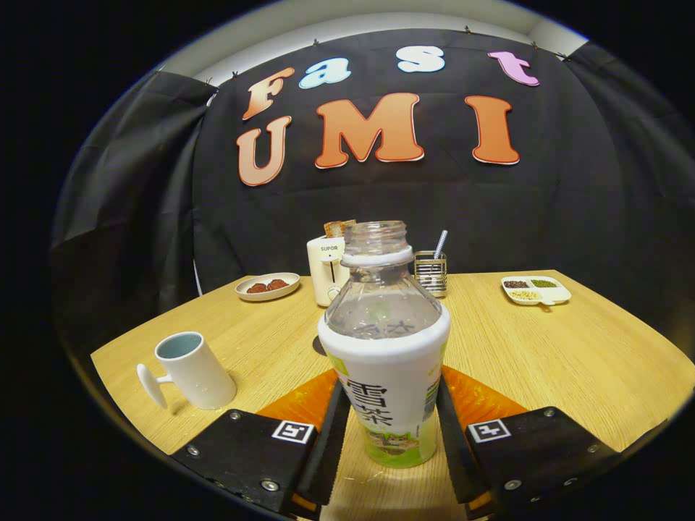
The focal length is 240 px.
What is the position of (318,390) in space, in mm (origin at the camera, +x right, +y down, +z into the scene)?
(-19, 79, 110)

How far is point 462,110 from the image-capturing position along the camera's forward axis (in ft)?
1.71

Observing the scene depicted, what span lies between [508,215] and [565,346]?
1.578 feet

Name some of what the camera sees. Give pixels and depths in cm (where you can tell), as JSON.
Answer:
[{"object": "toaster", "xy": [326, 269], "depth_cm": 46.4}, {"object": "table", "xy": [562, 346], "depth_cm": 20.8}, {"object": "bottle", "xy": [384, 346], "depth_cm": 7.9}, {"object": "cup", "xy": [190, 370]}]

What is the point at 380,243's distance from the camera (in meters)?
0.09

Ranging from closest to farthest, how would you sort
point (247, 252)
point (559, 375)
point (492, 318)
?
1. point (559, 375)
2. point (492, 318)
3. point (247, 252)

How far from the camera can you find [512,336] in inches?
10.86

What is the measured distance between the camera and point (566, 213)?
0.47 m

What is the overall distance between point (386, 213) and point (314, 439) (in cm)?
66.7

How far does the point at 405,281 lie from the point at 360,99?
823 mm

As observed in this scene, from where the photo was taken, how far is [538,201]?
0.51m

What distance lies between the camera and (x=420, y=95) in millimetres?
552

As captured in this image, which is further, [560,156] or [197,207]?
[197,207]

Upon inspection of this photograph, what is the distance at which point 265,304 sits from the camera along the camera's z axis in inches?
21.76

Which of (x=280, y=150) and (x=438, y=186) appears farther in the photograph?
(x=280, y=150)

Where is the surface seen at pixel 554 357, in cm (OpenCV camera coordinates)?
(26.7, 14.9, 19.7)

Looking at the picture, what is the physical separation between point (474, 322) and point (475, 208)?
1.339ft

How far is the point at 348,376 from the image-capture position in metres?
0.09
